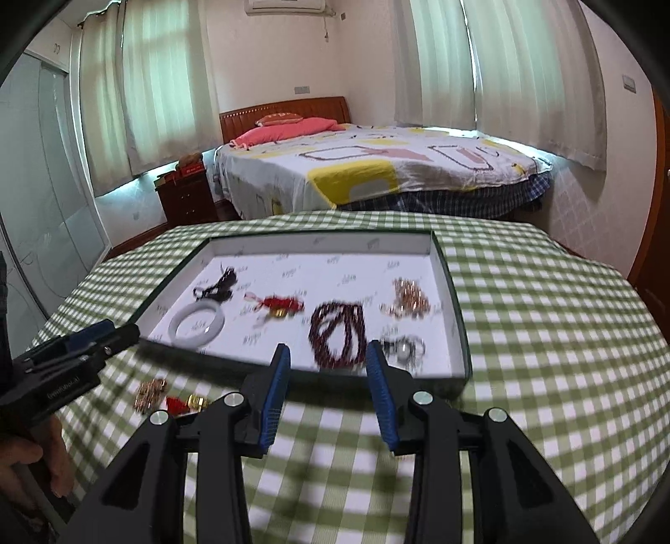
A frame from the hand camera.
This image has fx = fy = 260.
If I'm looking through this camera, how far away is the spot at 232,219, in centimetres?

The depth is 205.1 centimetres.

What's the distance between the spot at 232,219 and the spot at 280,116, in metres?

That's roughly 1.024 metres.

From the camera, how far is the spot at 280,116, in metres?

Maybe 1.871 metres.

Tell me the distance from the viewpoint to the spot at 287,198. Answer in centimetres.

61.2 centimetres or so.

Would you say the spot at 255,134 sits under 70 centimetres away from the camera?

Nope.

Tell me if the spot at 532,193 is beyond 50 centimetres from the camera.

Yep.

